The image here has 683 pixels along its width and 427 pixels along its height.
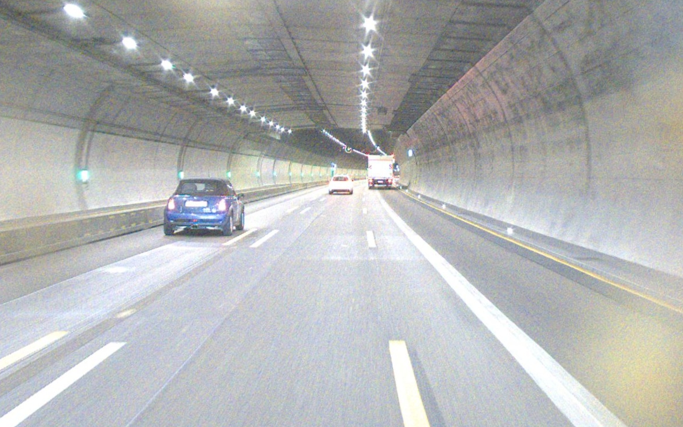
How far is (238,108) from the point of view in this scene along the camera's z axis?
52686 millimetres

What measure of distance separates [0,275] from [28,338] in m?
5.81

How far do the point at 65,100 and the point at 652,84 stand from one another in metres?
22.9

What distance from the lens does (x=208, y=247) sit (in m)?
19.5

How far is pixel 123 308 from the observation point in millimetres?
10727

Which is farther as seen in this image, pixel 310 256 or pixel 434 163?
pixel 434 163

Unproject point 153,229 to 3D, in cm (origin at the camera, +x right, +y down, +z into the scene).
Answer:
(-501, 41, 2543)

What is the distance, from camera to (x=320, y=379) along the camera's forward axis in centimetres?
706

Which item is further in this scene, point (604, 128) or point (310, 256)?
point (604, 128)

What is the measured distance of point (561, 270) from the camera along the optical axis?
49.9ft

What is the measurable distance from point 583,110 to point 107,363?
14.8 metres

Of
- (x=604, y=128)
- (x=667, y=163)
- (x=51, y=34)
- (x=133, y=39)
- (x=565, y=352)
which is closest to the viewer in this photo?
(x=565, y=352)

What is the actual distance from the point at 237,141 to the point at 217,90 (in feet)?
122

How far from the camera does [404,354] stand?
802 centimetres

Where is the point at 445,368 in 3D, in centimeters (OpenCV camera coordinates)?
(84, 118, 749)

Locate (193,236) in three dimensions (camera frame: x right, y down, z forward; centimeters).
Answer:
(-363, 52, 2333)

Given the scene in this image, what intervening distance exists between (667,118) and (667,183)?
3.37 feet

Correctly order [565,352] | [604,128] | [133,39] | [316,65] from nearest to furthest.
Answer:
[565,352] → [604,128] → [133,39] → [316,65]

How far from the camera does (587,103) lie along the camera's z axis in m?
19.7

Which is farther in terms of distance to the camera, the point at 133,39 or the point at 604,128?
the point at 133,39

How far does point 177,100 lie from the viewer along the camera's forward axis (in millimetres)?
44757

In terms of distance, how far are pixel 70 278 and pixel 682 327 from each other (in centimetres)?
859

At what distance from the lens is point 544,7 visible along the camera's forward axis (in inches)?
749
